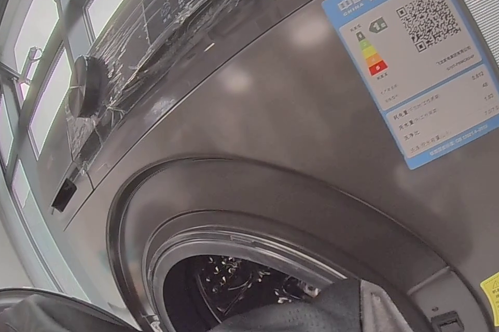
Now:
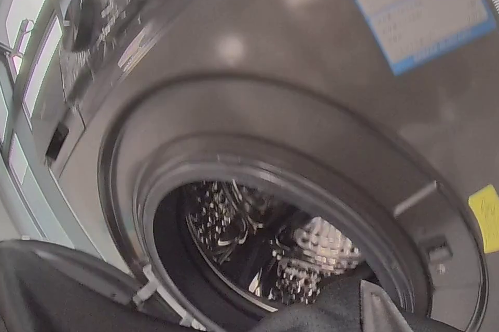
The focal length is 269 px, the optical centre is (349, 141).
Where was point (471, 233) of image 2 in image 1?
[482, 309]
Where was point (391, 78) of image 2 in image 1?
[406, 172]
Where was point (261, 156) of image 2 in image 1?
[272, 237]
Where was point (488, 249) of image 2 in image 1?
[498, 323]
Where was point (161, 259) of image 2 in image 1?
[168, 318]
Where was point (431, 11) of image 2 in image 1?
[447, 105]
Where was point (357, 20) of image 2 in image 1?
[371, 115]
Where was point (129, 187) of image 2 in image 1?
[138, 253]
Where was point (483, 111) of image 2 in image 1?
[496, 200]
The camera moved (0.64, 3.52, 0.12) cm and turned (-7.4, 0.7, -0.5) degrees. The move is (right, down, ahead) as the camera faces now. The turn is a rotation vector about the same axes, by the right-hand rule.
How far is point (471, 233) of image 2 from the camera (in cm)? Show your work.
In image 1: (482, 309)
Lens distortion: too large to triangulate
Estimated depth ≈ 18.4 cm
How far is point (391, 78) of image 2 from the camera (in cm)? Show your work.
In image 1: (406, 172)
Lens distortion: small
With the camera's turn undone = (406, 172) rotated by (7.4, -0.7, 0.5) degrees = (402, 138)
Disparity in y = 138 - 78 = 60 px
Pixels from centre = 138 - 141 = -3 px
Depth = (focal length · move down - pixels from centre · move ahead) / disparity = (269 · 3.52 - (-3) · 0.12) / 60 = (946.88 - (-0.36)) / 60 = 947.24 / 60 = 15.8 cm
